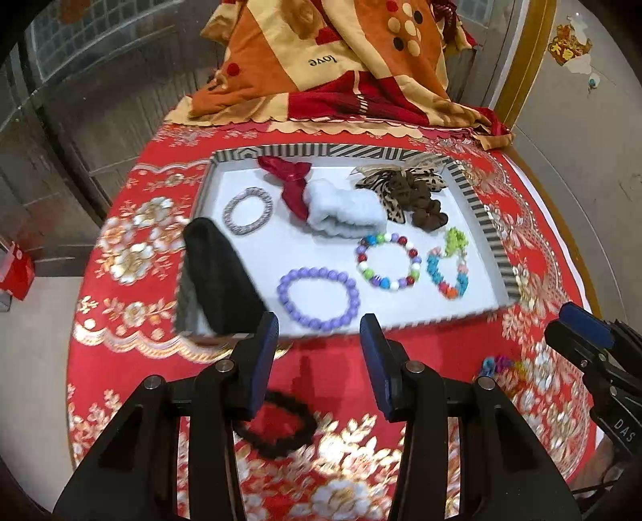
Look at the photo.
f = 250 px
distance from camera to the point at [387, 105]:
40.1 cm.
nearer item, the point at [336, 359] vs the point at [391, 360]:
The point at [391, 360].
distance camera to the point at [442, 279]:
23.6 cm.
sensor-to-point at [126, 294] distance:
21.0 cm.
